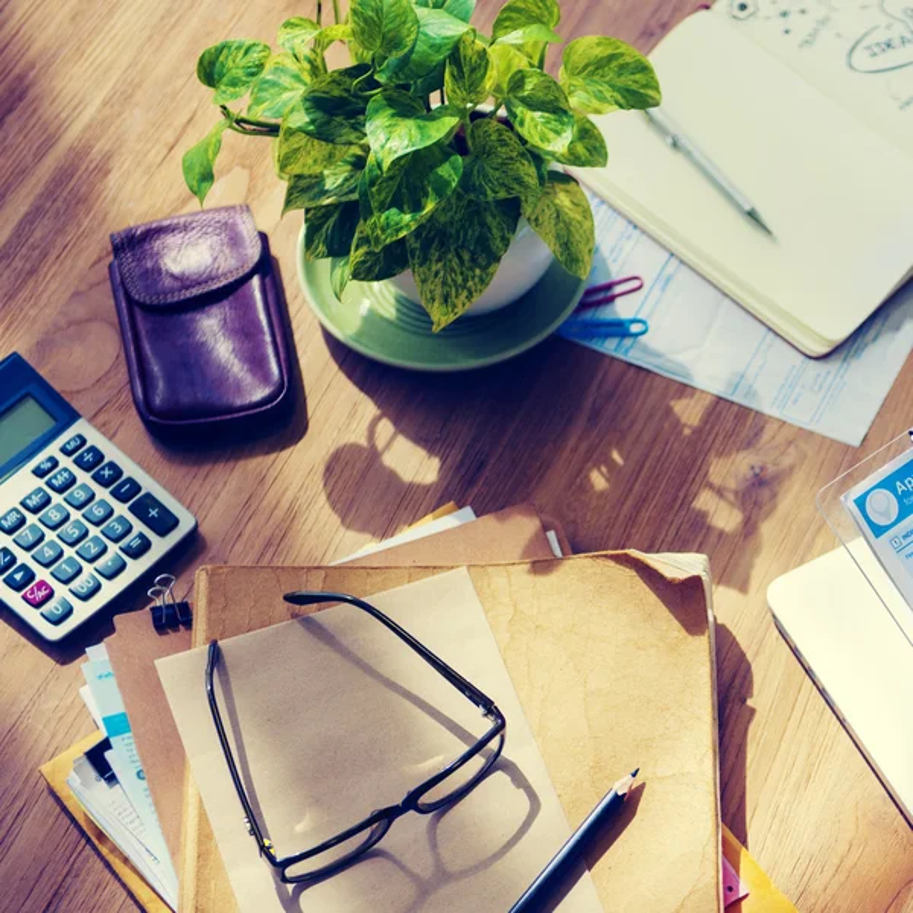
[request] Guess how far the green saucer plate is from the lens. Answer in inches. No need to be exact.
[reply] 33 inches
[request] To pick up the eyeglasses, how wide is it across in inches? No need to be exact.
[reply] 5 inches
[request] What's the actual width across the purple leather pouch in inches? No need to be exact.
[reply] 4 inches
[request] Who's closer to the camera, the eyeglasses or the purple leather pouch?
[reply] the eyeglasses
